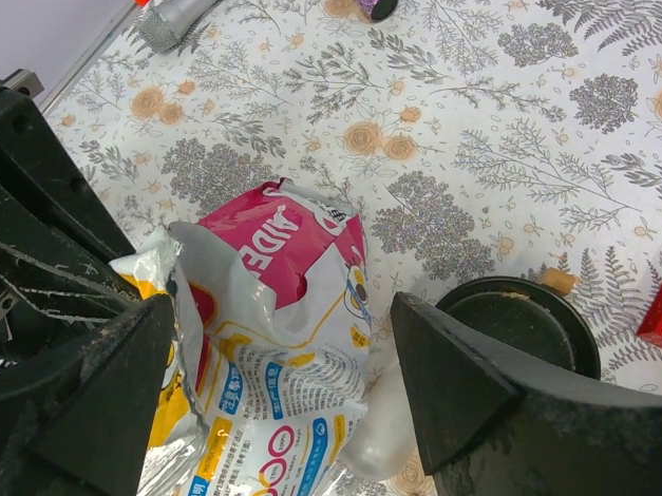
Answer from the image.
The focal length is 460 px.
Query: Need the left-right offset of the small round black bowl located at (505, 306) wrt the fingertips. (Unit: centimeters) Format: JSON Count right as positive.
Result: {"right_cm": 18.8}
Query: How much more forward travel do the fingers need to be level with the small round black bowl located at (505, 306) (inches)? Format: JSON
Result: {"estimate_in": 5.0}
